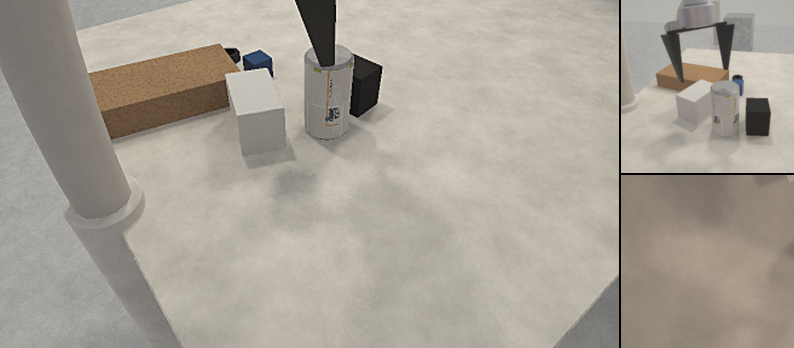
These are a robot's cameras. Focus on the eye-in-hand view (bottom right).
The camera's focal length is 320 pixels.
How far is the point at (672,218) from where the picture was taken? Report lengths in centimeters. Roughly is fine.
Somewhere near 26 centimeters.
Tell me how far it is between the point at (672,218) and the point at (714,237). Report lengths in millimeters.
Estimated: 33 millimeters.
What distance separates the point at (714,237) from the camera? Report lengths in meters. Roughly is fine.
Around 0.26 meters.
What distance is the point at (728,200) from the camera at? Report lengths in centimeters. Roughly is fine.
Its depth is about 24 centimeters.
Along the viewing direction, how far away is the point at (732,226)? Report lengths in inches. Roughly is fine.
About 10 inches.
